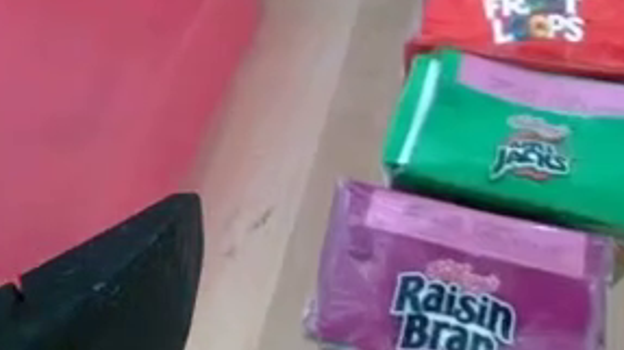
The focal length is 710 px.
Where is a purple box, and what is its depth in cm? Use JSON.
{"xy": [455, 311], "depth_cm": 16.7}
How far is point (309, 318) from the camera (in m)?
0.171
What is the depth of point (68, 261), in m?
0.080
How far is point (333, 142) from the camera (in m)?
0.323
